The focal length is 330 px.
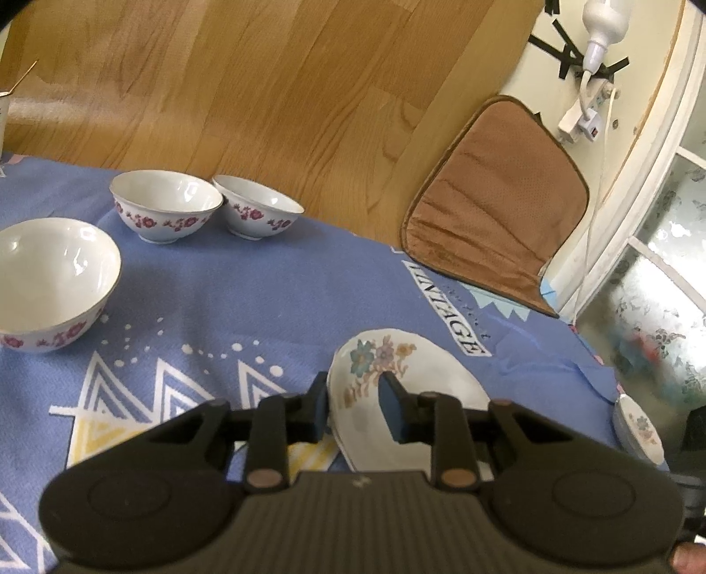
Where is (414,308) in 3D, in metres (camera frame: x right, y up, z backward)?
(0.051, -0.005, -0.311)

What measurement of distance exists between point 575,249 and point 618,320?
0.647ft

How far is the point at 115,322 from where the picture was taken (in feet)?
0.459

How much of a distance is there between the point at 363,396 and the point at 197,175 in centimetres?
33.4

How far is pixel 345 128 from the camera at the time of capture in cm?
39.2

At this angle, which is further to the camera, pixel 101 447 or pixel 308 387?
pixel 308 387

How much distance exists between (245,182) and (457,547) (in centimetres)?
33.5

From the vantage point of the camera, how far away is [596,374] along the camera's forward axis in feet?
1.252

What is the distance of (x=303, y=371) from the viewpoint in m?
0.183

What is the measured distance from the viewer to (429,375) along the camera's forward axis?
199 mm

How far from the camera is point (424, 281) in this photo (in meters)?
0.377

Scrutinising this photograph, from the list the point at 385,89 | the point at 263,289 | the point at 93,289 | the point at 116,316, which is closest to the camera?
the point at 93,289

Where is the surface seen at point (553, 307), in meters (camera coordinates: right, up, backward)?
(0.437, -0.011, -0.656)

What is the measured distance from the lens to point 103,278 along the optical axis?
123mm

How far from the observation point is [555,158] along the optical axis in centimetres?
46.6

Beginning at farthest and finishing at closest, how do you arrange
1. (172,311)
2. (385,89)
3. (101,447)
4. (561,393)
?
(385,89)
(561,393)
(172,311)
(101,447)

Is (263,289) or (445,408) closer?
(445,408)

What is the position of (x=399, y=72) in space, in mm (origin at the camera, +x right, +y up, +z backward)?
(50, 303, -353)

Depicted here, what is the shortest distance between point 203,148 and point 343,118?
0.185 meters

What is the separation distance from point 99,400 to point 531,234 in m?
0.658

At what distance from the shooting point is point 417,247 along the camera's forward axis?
1.545ft

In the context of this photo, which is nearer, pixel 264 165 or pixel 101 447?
pixel 101 447

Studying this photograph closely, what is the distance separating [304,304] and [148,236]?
0.128 meters
